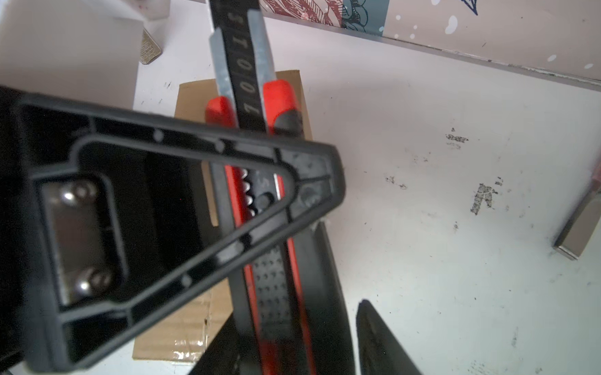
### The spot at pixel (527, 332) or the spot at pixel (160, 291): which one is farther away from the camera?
The spot at pixel (527, 332).

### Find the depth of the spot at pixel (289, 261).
Around 7.6cm.

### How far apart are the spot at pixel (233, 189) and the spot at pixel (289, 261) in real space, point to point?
Around 2.9cm.

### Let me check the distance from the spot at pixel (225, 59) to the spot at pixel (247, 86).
Around 1.1cm.

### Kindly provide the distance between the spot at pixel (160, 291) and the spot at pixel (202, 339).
Around 13.1cm.

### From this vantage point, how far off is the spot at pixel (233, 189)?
Around 7.6cm.

